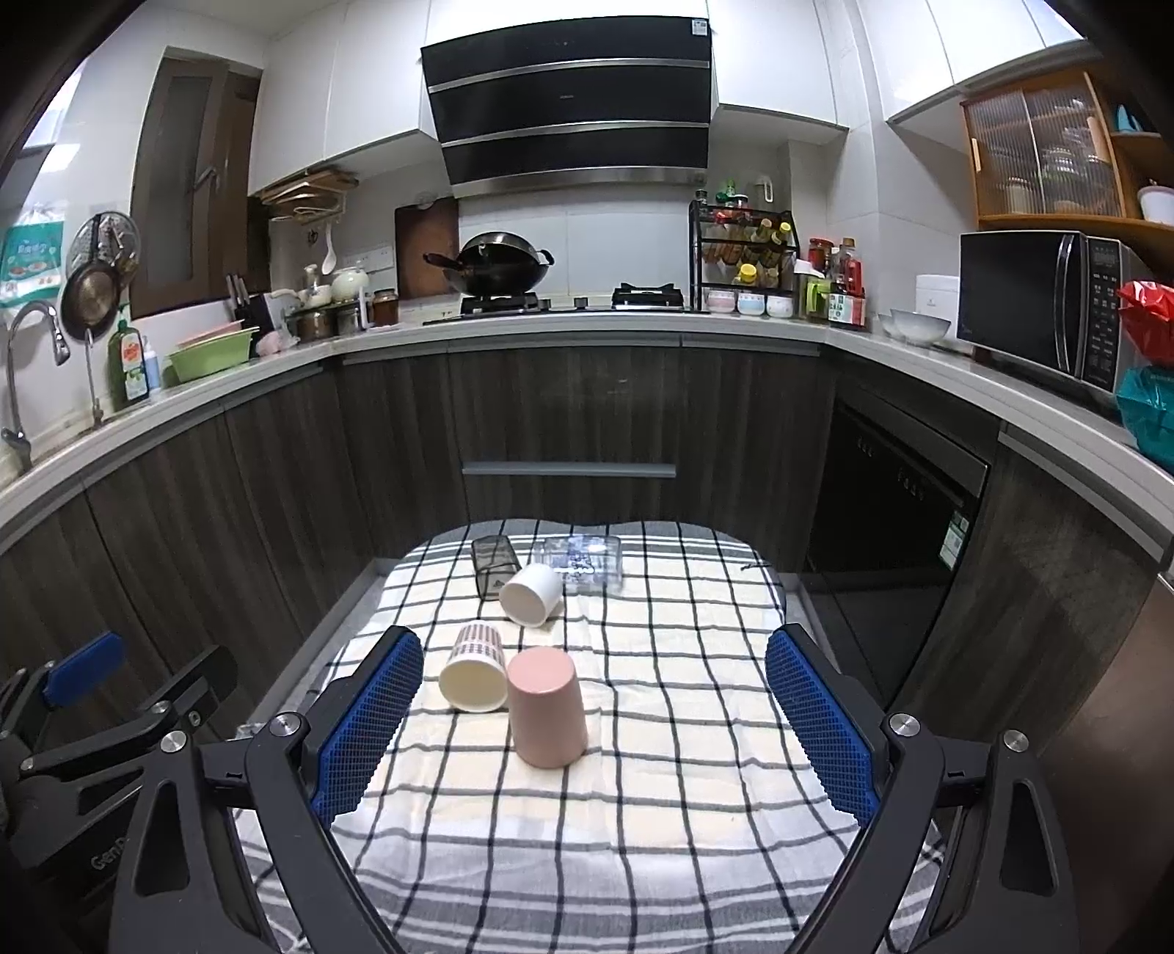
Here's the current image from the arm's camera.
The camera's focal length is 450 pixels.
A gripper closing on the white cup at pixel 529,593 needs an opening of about 88 mm.
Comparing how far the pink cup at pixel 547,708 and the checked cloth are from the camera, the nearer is the pink cup.
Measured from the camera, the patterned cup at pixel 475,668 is 420 mm away.
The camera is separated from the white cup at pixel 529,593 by 545 mm.
